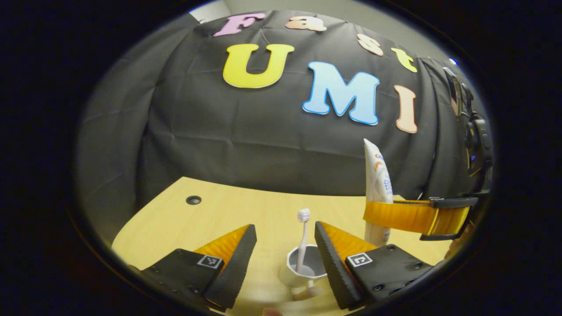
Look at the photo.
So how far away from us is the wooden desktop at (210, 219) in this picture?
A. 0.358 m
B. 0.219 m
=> A
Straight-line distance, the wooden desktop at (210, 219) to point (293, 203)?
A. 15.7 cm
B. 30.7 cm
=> B
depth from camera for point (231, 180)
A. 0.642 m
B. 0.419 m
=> A
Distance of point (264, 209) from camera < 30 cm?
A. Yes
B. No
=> B
